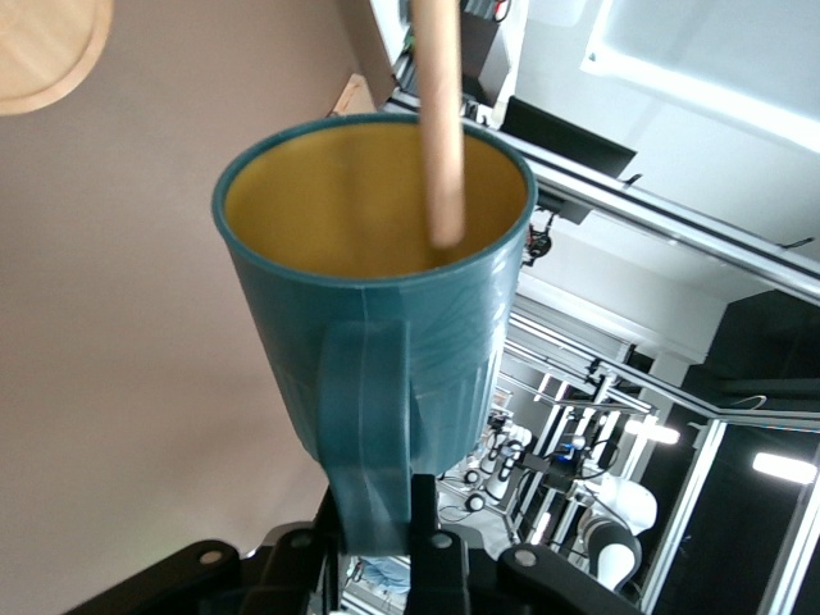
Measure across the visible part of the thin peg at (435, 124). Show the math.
Actual span ≈ 1.1 cm
Edges: (420, 125), (462, 123)
Span in pixels = sqrt((462 - 420)^2 + (125 - 123)^2) = 42 px
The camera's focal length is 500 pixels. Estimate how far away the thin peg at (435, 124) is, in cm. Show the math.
Distance from the camera = focal length * actual span / span in pixels = 500 * 1.1 / 42 = 13.1 cm
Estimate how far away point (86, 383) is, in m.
0.422
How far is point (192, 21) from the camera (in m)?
0.360
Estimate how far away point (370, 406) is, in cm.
9.5
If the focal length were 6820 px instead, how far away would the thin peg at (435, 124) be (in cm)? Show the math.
Distance from the camera = focal length * actual span / span in pixels = 6820 * 1.1 / 42 = 178.6 cm
